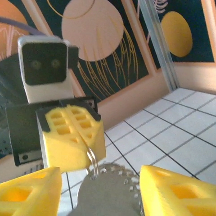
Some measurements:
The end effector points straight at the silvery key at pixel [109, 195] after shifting 0 in right and 1 in down.
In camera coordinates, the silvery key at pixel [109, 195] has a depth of 5 in.
